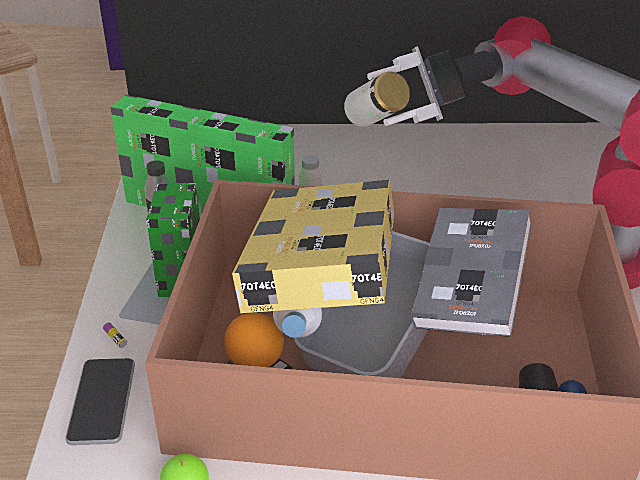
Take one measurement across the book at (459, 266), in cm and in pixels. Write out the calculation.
Physical size ≈ 13.2 cm
Edges: (425, 260), (521, 277)
Size in pixels = sqrt((521 - 425)^2 + (277 - 260)^2) = 97 px
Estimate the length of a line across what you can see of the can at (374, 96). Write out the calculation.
Physical size ≈ 6.2 cm
Edges: (367, 83), (387, 116)
Size in pixels = sqrt((387 - 367)^2 + (116 - 83)^2) = 39 px
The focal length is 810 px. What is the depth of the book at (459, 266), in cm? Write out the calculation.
Distance = focal length * physical size / size in pixels = 810 * 13.2 / 97 = 110.2 cm
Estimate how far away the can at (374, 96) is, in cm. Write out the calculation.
Distance = focal length * physical size / size in pixels = 810 * 6.2 / 39 = 128.8 cm
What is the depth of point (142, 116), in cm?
139.0
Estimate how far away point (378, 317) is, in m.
1.18
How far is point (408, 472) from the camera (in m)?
1.03
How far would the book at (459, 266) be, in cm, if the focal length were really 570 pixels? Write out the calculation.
Distance = focal length * physical size / size in pixels = 570 * 13.2 / 97 = 77.6 cm
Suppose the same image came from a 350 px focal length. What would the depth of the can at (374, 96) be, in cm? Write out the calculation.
Distance = focal length * physical size / size in pixels = 350 * 6.2 / 39 = 55.6 cm
